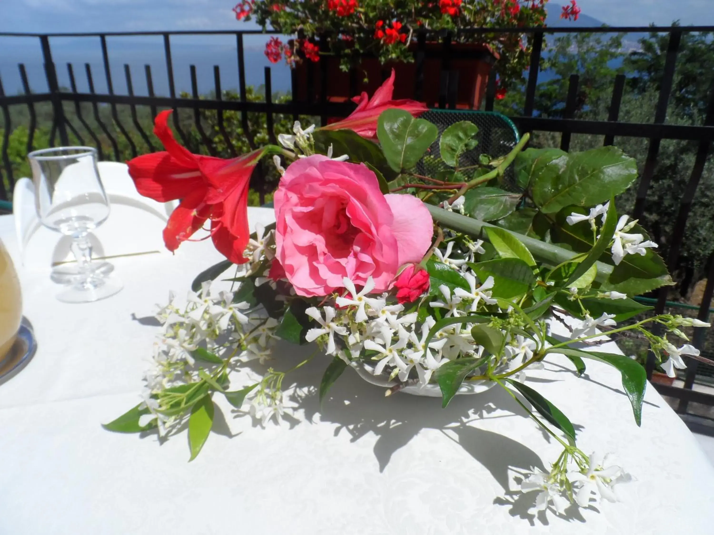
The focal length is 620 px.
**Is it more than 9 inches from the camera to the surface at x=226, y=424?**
Yes.

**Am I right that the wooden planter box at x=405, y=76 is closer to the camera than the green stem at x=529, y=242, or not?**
No.

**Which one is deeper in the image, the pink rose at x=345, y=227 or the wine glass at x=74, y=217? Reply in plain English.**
It would be the wine glass.

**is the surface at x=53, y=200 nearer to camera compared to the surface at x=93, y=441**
No.

